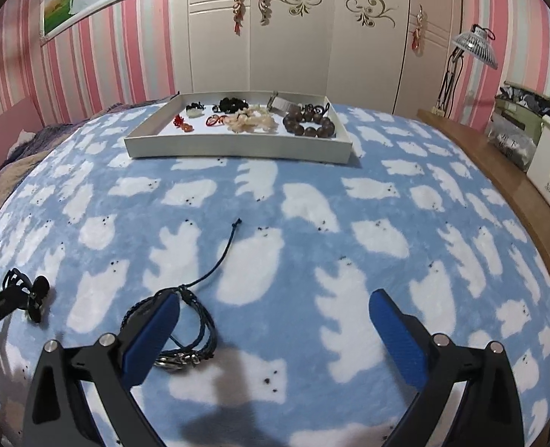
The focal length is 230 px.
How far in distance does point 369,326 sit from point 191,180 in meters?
0.238

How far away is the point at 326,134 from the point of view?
340 mm

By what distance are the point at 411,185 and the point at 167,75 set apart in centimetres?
192.0

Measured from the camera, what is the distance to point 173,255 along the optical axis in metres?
0.185

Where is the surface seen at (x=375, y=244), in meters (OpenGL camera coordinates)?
(0.095, -0.020, -0.204)

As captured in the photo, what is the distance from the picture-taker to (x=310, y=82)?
102.6 cm

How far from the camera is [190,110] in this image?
409 mm

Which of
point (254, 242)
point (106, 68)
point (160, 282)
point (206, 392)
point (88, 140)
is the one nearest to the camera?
point (206, 392)

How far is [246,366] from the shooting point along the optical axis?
0.418 ft

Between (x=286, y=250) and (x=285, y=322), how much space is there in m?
0.064

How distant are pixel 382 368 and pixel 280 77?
1.221m

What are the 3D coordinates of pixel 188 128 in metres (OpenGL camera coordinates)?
(-0.147, 0.163, -0.352)

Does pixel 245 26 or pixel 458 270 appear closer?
pixel 458 270

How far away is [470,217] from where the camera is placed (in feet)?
0.782

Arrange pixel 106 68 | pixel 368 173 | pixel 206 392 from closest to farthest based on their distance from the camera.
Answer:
pixel 206 392 → pixel 368 173 → pixel 106 68

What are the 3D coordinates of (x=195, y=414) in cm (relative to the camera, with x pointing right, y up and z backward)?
(-4.8, -11.7, -10.0)

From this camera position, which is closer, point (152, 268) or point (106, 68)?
point (152, 268)

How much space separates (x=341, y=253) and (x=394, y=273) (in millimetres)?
51

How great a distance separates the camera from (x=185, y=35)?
0.815 metres

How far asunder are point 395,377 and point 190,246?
19.5cm

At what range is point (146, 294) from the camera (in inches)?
6.17

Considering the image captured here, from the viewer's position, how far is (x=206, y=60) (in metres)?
0.929

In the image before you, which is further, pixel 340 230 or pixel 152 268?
pixel 340 230
